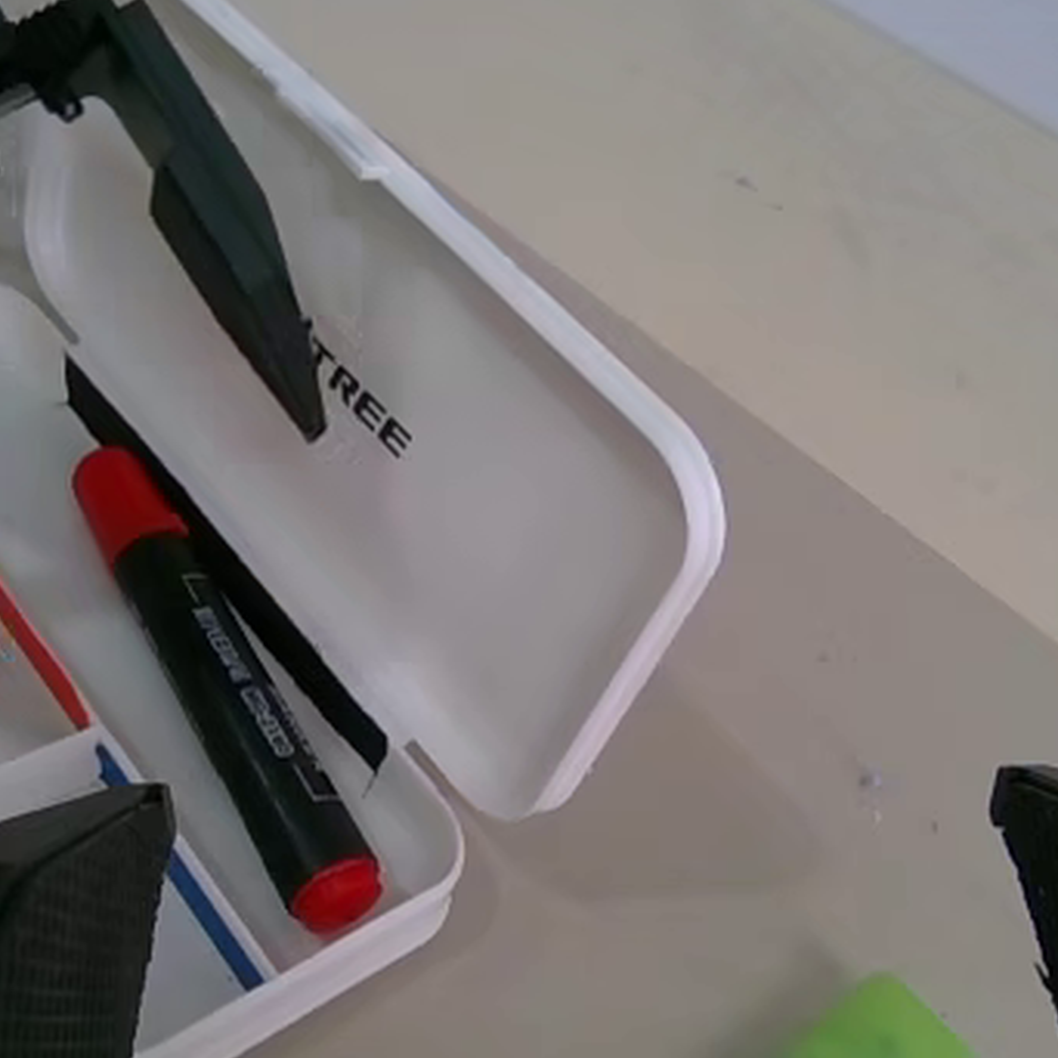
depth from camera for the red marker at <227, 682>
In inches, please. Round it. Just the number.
9
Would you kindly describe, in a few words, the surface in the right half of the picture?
A plain beige, slightly marked surface
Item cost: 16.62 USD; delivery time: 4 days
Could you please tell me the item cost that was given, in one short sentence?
The item cost is 16.62 USD.
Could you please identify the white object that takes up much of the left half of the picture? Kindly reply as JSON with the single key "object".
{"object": "open plastic case"}
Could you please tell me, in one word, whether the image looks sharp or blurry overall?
Blurry
